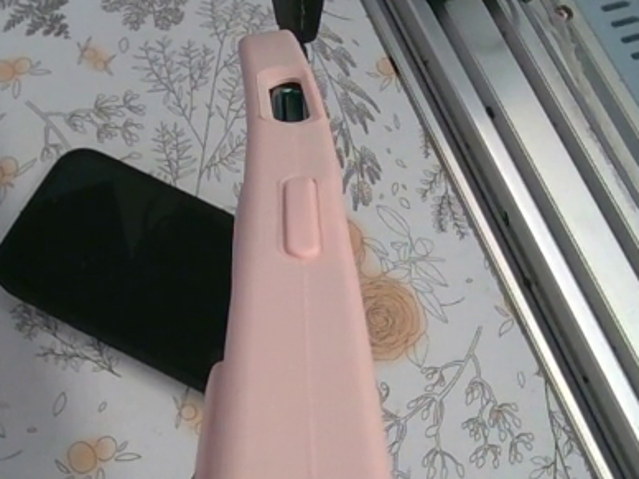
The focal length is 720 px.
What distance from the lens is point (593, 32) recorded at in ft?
1.307

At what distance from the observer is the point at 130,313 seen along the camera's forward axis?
299mm

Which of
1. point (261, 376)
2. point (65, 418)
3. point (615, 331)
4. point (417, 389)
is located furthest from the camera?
point (615, 331)

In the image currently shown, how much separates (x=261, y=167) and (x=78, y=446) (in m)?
0.234

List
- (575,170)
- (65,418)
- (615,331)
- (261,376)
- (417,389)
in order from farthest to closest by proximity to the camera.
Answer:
(575,170)
(615,331)
(417,389)
(65,418)
(261,376)

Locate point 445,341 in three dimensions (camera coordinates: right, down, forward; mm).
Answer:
(56, 46, 324)

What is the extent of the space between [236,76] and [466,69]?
12.4 centimetres

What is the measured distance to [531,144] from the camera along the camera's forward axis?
367 mm

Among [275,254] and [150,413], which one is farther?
[150,413]

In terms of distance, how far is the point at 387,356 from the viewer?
0.318 metres

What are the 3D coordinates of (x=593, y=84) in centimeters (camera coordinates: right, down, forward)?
(14.3, -8.1, 38.3)

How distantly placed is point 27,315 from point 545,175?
254 mm

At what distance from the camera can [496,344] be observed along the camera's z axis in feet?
1.074

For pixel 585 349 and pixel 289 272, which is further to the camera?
pixel 585 349

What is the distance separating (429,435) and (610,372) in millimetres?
89

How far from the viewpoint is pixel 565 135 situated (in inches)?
14.84

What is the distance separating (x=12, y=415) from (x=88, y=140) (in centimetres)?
13.2

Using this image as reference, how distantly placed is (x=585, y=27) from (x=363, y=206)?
167 millimetres

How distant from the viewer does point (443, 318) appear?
1.077 feet

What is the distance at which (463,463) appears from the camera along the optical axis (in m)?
0.305

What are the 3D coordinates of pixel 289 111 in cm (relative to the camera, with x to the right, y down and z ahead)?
(-0.5, -2.0, 11.3)

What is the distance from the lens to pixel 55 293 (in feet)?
0.976

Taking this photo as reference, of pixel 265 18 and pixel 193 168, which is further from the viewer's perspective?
pixel 265 18
